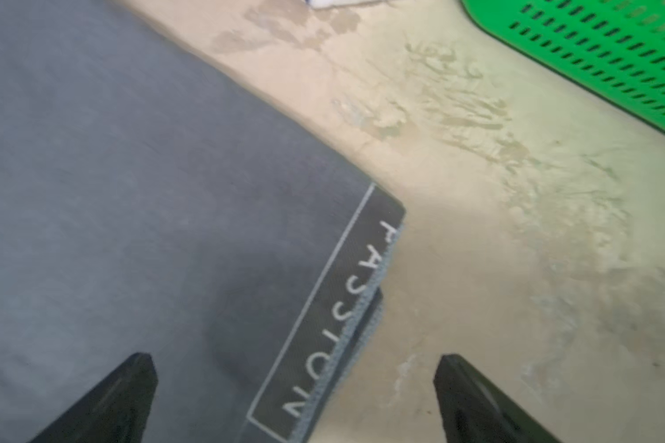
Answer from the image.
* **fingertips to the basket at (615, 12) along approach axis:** 11.5 centimeters.
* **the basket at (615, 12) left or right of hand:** Right.
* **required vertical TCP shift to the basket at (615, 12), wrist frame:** Up: 10.2 centimeters.
